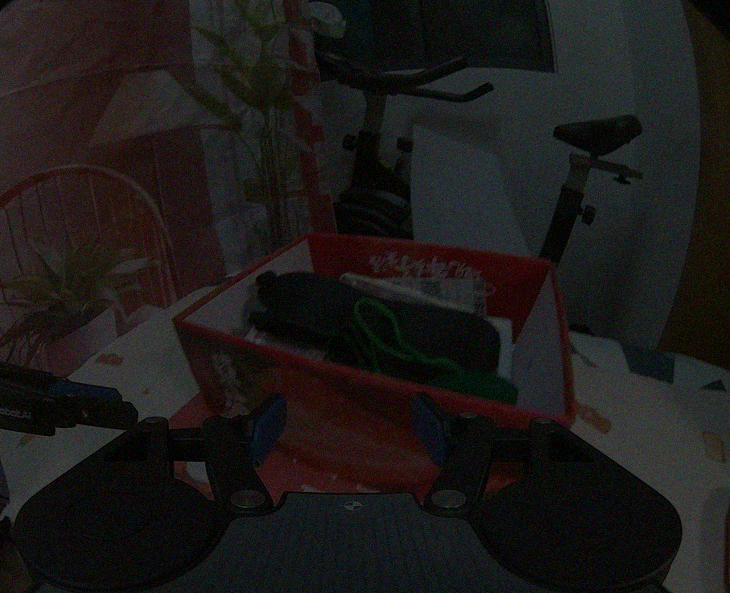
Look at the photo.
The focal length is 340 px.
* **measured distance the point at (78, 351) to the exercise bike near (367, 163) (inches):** 34
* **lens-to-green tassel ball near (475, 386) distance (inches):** 8
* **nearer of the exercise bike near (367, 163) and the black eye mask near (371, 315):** black eye mask
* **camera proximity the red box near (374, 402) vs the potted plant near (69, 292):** red box
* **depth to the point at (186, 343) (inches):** 11
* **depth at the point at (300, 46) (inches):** 25
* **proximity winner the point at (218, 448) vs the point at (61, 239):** point at (218, 448)
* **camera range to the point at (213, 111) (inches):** 21
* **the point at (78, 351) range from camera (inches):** 17
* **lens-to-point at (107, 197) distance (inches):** 16
